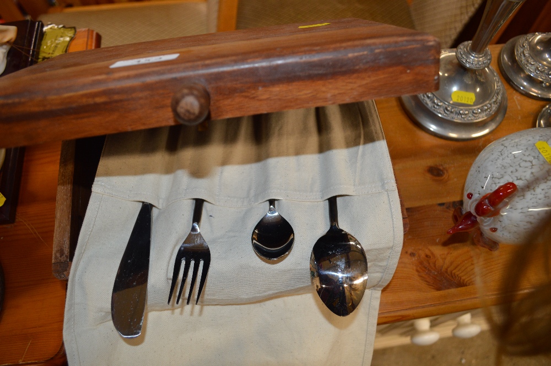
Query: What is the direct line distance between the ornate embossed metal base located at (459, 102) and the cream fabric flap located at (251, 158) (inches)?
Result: approx. 8.9 inches
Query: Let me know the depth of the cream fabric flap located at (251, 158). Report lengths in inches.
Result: approx. 16.1 inches
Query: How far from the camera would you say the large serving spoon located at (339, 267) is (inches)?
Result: approx. 14.3 inches
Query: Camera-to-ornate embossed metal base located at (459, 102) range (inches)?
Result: approx. 18.7 inches
